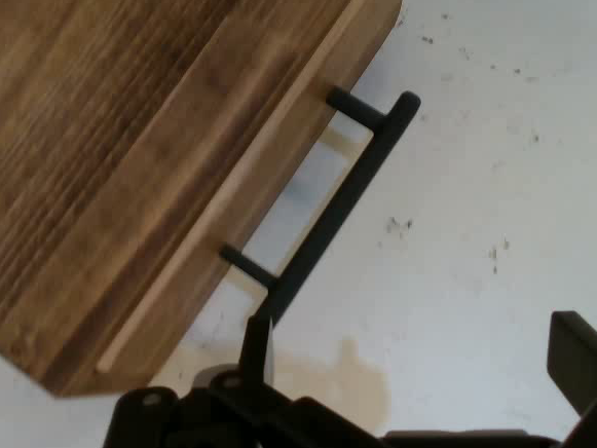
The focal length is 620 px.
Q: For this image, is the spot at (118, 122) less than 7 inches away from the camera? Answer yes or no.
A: no
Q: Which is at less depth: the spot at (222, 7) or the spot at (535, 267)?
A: the spot at (222, 7)
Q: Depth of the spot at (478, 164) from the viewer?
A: approximately 18.5 inches
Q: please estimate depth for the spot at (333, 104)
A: approximately 16.3 inches
